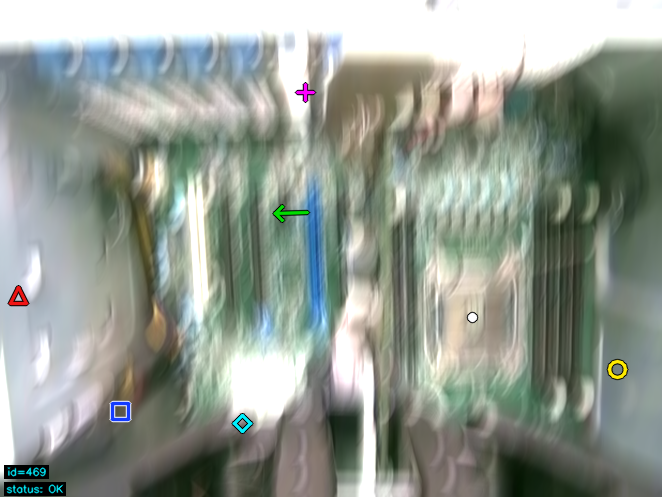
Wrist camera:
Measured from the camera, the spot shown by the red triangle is 17.3 centimetres away.
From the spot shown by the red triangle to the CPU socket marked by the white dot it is 27.5 centimetres.
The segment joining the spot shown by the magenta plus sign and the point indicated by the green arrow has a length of 10.6 centimetres.
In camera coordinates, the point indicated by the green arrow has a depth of 30.4 centimetres.
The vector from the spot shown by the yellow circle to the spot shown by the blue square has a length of 32.4 centimetres.
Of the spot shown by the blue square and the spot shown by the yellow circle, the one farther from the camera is the spot shown by the yellow circle.
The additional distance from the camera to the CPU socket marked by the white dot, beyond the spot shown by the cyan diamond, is 21.5 centimetres.
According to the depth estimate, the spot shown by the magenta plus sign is 21.7 centimetres from the camera.
